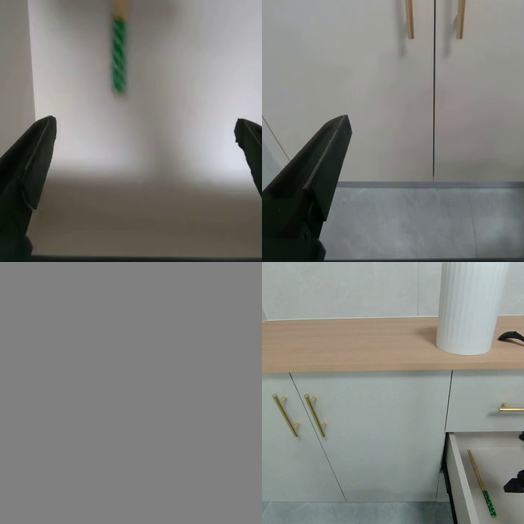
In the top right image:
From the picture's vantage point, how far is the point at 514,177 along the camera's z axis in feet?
2.108

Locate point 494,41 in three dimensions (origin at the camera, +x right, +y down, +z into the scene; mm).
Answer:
(169, -150, 394)

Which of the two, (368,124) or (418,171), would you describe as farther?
(418,171)

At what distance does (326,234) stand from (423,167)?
1.137 feet

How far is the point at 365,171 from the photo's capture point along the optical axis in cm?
68.0

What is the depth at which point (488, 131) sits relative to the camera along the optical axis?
53.6cm

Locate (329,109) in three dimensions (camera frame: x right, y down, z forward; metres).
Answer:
(-0.133, -0.046, 0.537)

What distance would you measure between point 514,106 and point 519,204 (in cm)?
39.1

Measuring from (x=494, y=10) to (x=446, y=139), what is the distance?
292 mm

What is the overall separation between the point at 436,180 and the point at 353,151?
24.5 centimetres

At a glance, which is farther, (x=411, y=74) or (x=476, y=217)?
(x=476, y=217)

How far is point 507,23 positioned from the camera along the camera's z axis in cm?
37.0

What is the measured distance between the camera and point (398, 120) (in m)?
0.540

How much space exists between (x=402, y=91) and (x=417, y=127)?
102 mm

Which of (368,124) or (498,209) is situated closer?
(368,124)

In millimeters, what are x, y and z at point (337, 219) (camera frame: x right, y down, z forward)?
(-164, 264, 751)

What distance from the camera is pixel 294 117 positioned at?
0.566m

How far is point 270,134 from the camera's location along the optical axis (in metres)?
0.613

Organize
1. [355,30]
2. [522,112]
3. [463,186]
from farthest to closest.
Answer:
[463,186] > [522,112] > [355,30]

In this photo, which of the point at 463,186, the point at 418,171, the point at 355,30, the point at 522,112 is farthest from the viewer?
the point at 463,186

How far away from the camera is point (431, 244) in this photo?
666 millimetres

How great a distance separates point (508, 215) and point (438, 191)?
0.735 feet

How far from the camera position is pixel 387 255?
0.668 meters
